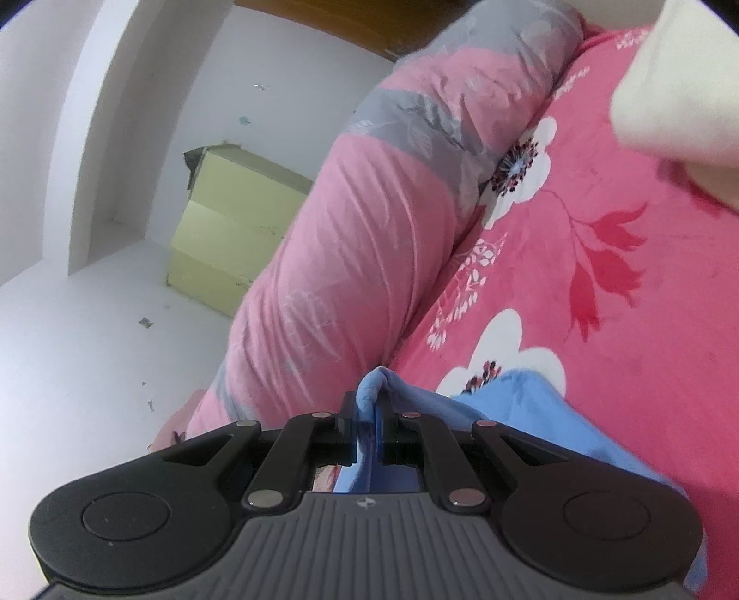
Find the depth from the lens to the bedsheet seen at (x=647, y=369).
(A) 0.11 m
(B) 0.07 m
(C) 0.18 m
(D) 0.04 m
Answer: C
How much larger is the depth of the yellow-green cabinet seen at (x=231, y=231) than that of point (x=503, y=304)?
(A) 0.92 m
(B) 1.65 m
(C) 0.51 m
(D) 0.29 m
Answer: B
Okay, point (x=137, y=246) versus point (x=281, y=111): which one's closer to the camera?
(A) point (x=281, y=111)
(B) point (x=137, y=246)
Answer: A
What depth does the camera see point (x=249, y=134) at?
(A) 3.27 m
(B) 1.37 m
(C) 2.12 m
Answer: C
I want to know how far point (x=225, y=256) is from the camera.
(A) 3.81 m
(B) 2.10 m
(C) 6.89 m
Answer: B
